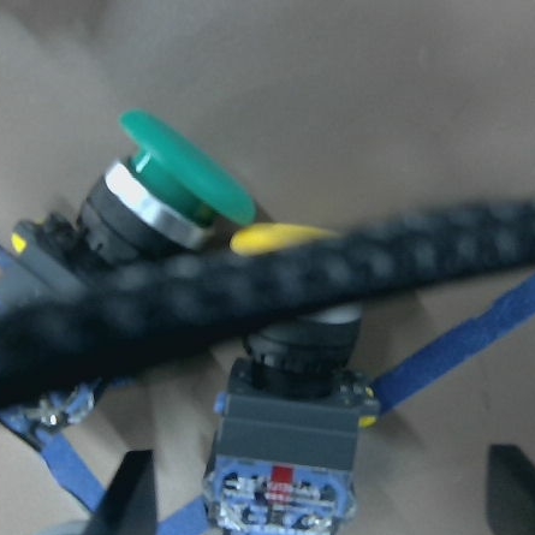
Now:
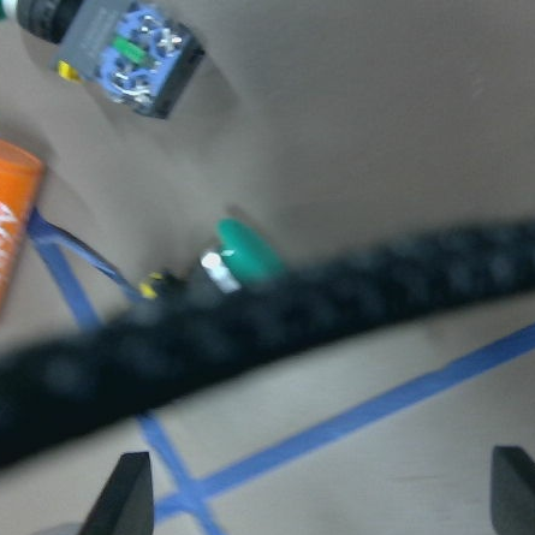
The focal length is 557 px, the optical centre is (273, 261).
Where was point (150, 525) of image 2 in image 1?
on the gripper
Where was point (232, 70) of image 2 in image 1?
out of view
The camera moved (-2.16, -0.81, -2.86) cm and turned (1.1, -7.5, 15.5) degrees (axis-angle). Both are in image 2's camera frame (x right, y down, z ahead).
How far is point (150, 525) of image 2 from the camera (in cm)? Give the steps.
Match in image 1: it moves with the camera, so can't triangulate
Depth by eye ≈ 14.4 cm
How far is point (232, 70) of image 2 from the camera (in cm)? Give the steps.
Match in image 1: out of view, so can't triangulate
Depth by eye ≈ 19.7 cm
